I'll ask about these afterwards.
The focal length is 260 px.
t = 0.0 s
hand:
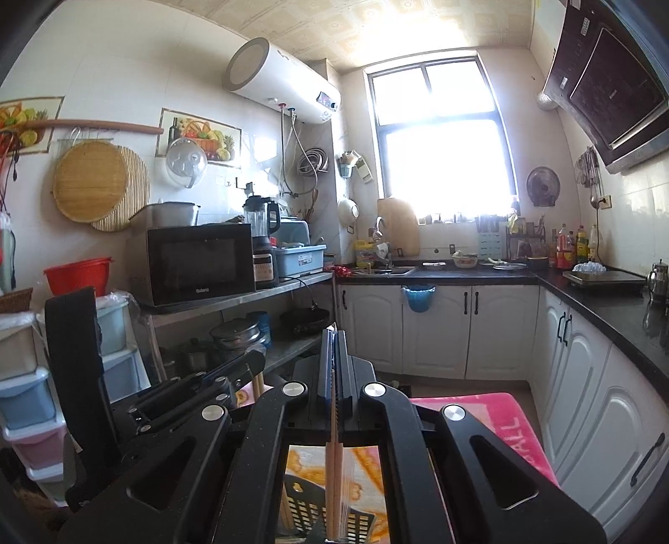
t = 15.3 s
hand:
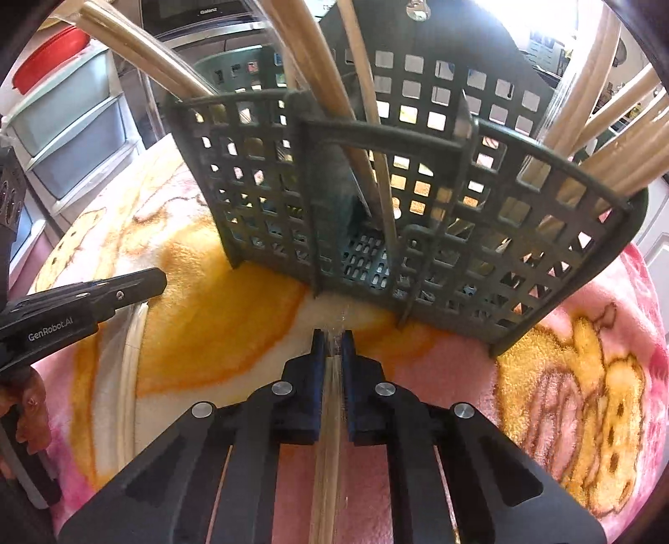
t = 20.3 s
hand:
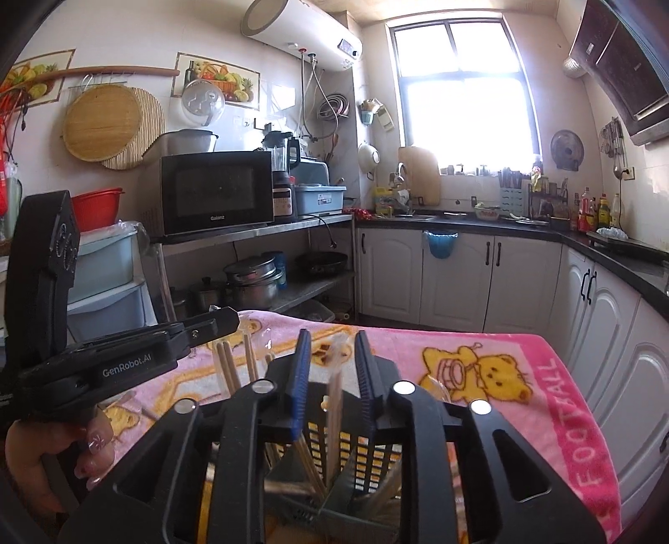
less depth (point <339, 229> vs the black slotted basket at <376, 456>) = the black slotted basket at <376, 456>
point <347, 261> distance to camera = 5.1 feet
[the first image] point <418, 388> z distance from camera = 4.7 feet
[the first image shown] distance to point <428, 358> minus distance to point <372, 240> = -1.2 feet
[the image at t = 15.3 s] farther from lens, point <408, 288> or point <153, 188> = point <153, 188>
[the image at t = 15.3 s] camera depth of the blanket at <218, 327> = 0.4 feet
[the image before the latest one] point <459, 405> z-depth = 0.2 feet
